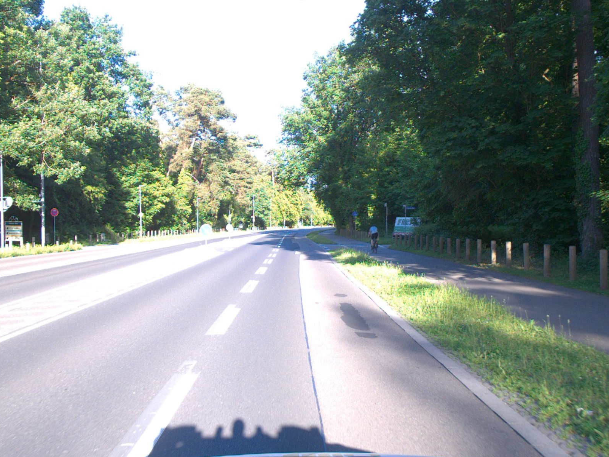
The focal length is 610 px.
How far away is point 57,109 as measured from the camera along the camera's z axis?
3596 centimetres

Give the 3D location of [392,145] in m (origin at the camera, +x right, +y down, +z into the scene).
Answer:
(9.14, -8.18, 63.37)

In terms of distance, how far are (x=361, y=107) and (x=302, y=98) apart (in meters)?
13.9

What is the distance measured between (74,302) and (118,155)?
6852 centimetres

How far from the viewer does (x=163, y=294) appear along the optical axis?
45.1ft

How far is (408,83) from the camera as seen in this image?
23.0 meters

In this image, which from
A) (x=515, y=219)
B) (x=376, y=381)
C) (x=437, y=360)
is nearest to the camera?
(x=376, y=381)

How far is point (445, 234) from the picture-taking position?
107 feet

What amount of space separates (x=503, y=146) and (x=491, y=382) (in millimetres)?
17355

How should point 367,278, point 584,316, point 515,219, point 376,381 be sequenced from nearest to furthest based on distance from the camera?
point 376,381
point 584,316
point 367,278
point 515,219

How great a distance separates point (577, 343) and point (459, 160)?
15303mm

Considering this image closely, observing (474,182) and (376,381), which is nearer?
(376,381)

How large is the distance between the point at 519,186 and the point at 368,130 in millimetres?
51597

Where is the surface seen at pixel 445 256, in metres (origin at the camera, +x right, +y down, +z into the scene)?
(6.53, 1.24, 28.60)

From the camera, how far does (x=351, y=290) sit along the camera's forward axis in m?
15.1

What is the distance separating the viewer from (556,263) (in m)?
20.2

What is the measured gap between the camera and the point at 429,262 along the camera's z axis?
2516 centimetres

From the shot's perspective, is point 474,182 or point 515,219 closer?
point 515,219

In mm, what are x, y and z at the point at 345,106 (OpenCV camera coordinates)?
(4607, -13070, 68811)

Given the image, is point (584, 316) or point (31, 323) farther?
point (584, 316)

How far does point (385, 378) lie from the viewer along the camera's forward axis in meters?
6.33

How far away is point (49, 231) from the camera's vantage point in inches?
1996

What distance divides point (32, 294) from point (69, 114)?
26.0 meters
